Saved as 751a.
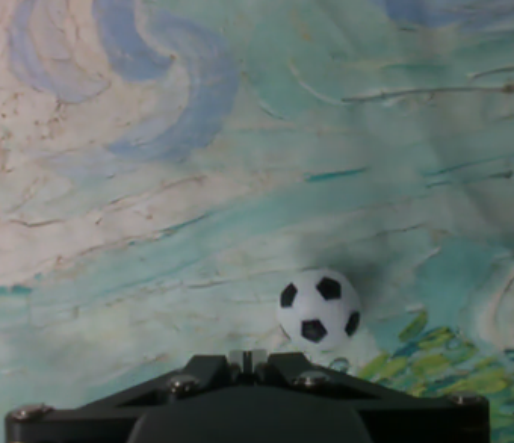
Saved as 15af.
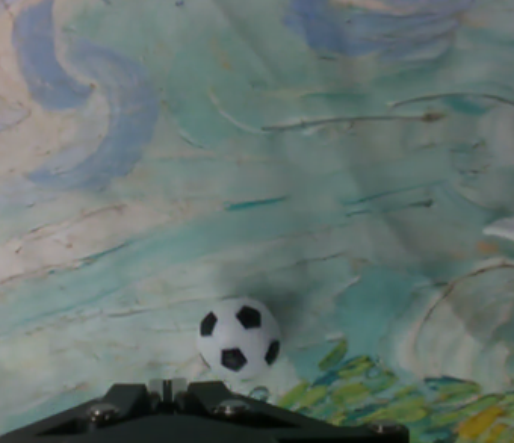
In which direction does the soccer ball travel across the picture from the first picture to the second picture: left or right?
left
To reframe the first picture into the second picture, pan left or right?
right
